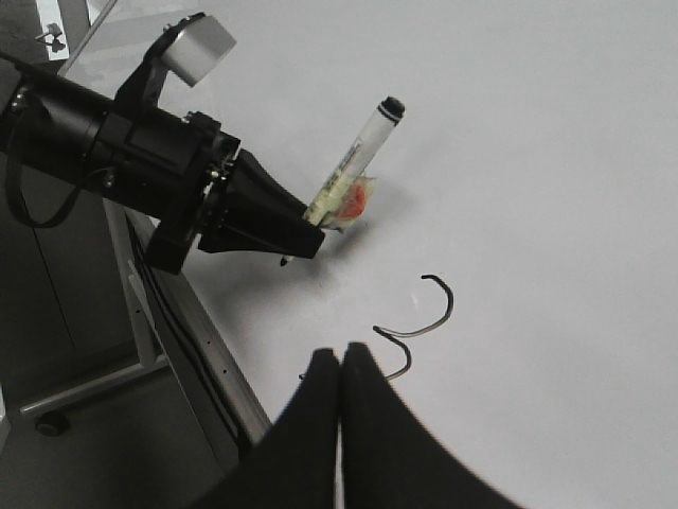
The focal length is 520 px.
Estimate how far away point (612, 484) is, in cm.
24.1
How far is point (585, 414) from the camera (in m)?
0.257
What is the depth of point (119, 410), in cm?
131.5
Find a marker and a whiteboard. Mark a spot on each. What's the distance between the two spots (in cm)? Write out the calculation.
Marker: pixel (389, 111), depth ≈ 28.7 cm
Whiteboard: pixel (525, 174), depth ≈ 31.8 cm
Difference across the image ≈ 9.1 cm
Depth difference = 31.8 - 28.7 = 3.1 cm
Total distance = sqrt(difference across the image^2 + depth difference^2) = sqrt(9.1^2 + 3.1^2) = 9.6 cm
